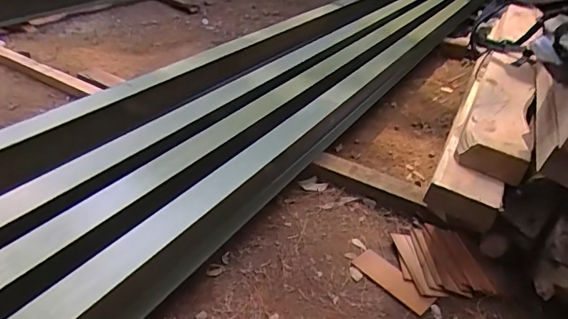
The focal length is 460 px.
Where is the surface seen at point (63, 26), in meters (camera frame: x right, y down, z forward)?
(-1.107, -0.667, 2.232)

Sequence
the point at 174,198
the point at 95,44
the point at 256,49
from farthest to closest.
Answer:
the point at 256,49 > the point at 95,44 > the point at 174,198

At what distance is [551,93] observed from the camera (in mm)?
1198

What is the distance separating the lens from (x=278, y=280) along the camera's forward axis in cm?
109.7

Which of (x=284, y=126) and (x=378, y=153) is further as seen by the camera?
(x=378, y=153)

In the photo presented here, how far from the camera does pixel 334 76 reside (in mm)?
1871

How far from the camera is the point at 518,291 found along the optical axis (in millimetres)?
1156

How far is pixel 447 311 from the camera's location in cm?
110.9

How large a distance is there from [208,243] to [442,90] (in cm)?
187.6

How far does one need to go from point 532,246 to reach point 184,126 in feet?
3.121

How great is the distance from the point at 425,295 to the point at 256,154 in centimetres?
53.3

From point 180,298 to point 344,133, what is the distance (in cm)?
99.1

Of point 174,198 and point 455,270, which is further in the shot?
point 455,270

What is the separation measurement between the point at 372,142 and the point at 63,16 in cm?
174.6

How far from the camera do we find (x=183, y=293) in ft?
3.266

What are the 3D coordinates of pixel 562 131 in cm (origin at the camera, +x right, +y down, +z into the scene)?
(53.4, -5.2, 93.2)

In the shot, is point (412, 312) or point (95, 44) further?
point (95, 44)

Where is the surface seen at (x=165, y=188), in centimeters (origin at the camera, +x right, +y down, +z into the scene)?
(-26.8, 6.7, 101.0)

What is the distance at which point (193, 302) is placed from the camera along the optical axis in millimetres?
981

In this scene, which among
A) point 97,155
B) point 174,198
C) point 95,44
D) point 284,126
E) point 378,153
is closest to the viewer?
point 174,198

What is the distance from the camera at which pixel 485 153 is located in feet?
3.762

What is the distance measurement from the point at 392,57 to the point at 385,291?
1.362 metres

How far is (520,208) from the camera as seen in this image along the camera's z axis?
44.57 inches
